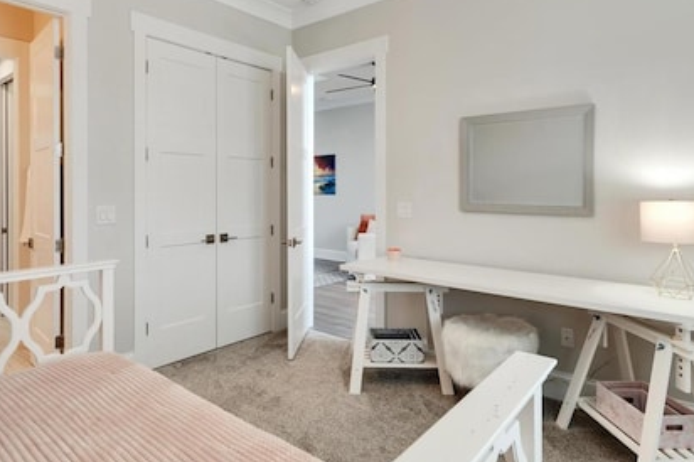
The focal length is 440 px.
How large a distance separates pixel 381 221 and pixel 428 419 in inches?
55.4

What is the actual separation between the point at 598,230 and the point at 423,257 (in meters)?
1.09

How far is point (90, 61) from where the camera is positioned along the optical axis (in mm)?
2553

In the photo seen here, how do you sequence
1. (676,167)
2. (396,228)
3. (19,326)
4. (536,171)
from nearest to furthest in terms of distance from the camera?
(19,326), (676,167), (536,171), (396,228)

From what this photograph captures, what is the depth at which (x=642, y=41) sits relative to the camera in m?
2.27

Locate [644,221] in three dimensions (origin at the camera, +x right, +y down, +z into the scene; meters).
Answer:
(1.32, -0.05, 2.03)

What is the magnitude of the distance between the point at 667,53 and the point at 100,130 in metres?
3.16

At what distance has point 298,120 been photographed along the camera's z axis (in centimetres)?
342

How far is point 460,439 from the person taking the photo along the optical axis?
0.74m

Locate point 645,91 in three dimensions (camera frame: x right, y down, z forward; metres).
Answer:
(1.53, -0.72, 2.28)

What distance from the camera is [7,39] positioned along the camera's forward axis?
3.19m

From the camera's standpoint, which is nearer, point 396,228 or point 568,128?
point 568,128

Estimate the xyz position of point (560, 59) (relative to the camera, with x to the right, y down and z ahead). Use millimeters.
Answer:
(1216, -988, 2517)

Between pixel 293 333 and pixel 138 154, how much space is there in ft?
5.26

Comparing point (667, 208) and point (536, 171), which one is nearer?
point (667, 208)

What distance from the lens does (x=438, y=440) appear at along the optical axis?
732mm

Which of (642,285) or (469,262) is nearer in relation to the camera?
(642,285)

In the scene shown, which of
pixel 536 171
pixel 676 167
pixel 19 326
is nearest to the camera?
pixel 19 326

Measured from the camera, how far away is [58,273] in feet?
6.70

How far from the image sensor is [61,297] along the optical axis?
2.73 m

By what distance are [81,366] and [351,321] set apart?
2.79 m

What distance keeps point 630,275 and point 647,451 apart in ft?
2.89

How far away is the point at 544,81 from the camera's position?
2.57 meters
